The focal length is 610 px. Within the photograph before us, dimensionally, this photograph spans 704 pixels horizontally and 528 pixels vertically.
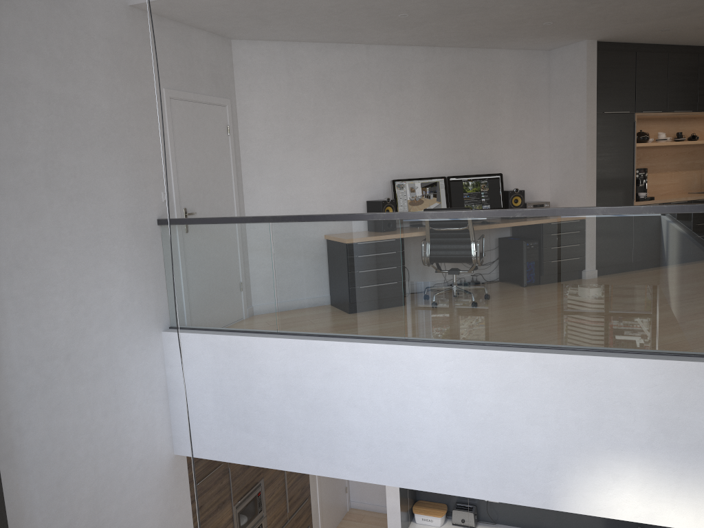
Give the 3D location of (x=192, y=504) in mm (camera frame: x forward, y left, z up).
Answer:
(5301, 1384, -2089)

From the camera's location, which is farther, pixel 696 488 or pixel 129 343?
pixel 129 343

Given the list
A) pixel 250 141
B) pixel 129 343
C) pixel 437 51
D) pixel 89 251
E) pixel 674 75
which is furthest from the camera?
pixel 674 75

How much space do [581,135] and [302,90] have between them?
3.25 meters

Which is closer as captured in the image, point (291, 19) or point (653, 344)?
point (653, 344)

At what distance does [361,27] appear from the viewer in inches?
222

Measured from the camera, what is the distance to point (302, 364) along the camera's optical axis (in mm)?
4472

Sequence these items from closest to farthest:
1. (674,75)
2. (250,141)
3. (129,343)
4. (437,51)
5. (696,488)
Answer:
1. (696,488)
2. (129,343)
3. (250,141)
4. (437,51)
5. (674,75)

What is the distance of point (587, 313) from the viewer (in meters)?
3.78

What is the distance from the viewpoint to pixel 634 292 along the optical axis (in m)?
3.66

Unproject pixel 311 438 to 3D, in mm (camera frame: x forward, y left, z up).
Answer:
(4549, 305, -1305)

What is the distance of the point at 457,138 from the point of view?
6941 millimetres

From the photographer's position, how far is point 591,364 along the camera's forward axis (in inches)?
147

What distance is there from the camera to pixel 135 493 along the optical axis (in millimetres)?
4638

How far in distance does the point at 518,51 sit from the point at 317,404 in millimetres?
4930

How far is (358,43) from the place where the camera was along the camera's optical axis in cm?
632

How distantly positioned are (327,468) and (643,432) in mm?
2183

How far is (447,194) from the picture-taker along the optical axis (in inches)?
269

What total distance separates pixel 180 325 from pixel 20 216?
1.60 metres

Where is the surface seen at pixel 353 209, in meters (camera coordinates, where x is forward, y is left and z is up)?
(6.53, -0.02, 0.59)

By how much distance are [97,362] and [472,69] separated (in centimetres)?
503

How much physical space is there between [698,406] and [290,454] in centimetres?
278
